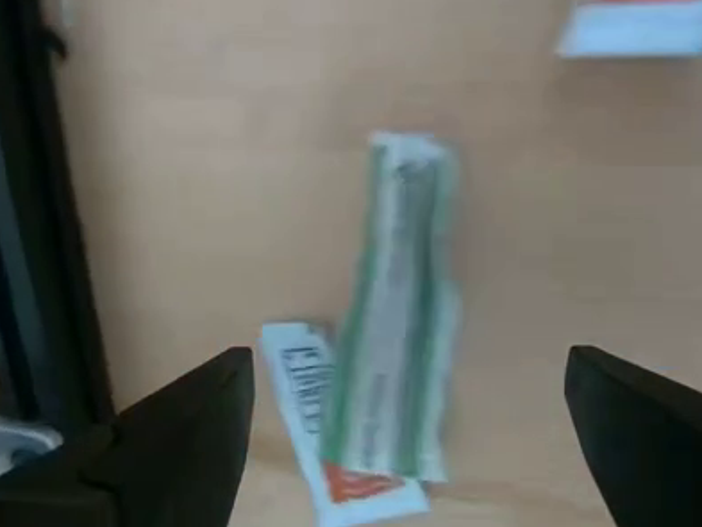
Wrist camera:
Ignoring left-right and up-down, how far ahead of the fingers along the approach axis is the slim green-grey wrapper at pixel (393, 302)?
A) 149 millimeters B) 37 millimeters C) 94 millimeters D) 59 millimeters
B)
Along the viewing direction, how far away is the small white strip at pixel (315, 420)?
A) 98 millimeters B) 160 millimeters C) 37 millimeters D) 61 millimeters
B)
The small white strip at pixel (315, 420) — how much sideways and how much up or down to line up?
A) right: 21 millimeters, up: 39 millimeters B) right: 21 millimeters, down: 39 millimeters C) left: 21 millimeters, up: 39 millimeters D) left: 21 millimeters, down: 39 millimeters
D)
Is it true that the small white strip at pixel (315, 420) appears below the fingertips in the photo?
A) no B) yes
B)
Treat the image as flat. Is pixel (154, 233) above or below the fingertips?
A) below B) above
B)
